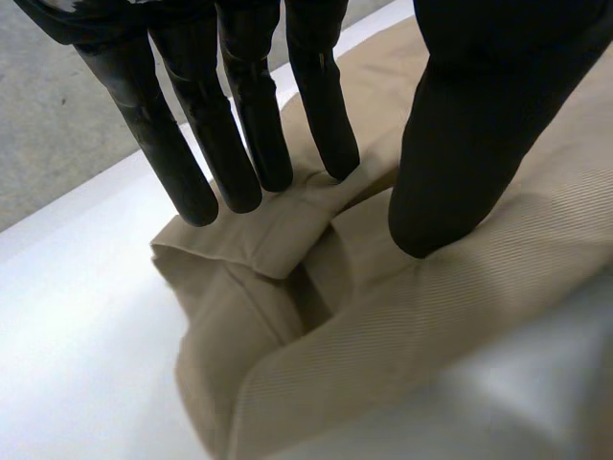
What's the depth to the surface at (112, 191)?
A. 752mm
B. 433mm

B

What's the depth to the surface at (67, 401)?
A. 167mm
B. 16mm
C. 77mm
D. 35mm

A

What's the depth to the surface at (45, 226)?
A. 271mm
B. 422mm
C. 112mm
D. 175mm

B

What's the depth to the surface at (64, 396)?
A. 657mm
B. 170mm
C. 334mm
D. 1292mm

B

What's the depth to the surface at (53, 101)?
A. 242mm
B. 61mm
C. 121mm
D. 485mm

D

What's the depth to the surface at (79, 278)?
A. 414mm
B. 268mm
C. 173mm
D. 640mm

B

